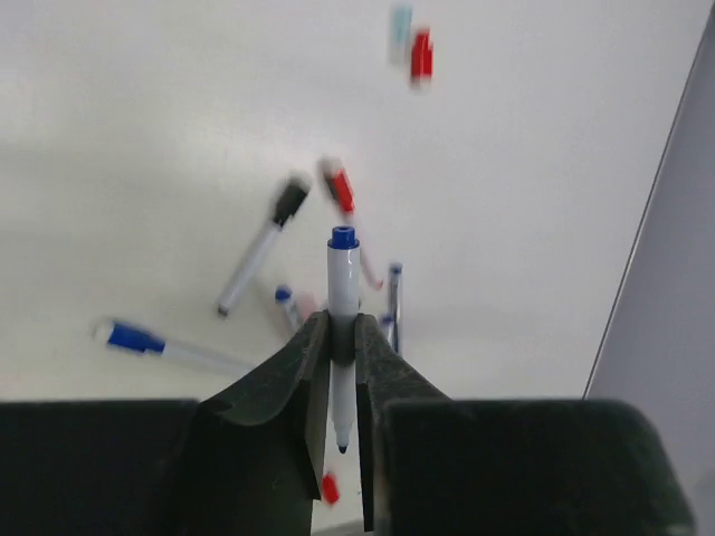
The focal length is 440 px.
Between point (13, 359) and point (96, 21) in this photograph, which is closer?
point (96, 21)

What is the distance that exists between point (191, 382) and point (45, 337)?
92 mm

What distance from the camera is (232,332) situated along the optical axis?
308 millimetres

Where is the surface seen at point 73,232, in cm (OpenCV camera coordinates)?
(-16.0, -2.3, 24.0)

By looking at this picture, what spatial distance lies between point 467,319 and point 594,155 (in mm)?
239

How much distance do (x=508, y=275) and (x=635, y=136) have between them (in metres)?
0.247

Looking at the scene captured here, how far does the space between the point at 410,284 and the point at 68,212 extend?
10.11 inches

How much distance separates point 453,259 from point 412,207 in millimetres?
73

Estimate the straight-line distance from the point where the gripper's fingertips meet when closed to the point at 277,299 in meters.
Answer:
0.179

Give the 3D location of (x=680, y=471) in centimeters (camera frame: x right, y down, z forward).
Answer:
(43.1, 26.6, 58.3)

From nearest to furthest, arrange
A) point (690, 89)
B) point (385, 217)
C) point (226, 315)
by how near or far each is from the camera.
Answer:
point (226, 315) < point (385, 217) < point (690, 89)

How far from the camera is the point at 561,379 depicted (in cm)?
58.4

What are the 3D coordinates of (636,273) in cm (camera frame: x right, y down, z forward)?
(40.7, -0.2, 64.0)

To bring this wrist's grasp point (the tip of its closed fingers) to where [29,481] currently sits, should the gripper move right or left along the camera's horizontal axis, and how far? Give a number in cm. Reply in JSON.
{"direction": "left", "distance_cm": 1.7}

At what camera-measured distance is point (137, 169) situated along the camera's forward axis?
0.816 feet

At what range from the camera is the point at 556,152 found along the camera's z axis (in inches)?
17.55

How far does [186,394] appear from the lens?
0.303 metres

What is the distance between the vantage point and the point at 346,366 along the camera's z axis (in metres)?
0.149

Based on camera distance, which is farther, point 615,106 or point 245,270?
point 615,106

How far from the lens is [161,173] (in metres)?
0.256

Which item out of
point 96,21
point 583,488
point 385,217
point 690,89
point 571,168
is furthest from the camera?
point 690,89

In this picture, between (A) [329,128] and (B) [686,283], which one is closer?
(A) [329,128]

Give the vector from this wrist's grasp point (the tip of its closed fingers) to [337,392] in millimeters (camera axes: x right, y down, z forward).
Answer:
(-2, 25, 4)

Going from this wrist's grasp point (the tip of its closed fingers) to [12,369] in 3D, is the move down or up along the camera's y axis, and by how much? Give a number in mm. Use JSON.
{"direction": "down", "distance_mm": 37}

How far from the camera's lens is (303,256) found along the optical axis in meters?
0.323

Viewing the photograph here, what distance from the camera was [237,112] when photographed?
269 mm

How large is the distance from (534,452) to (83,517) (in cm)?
3.1
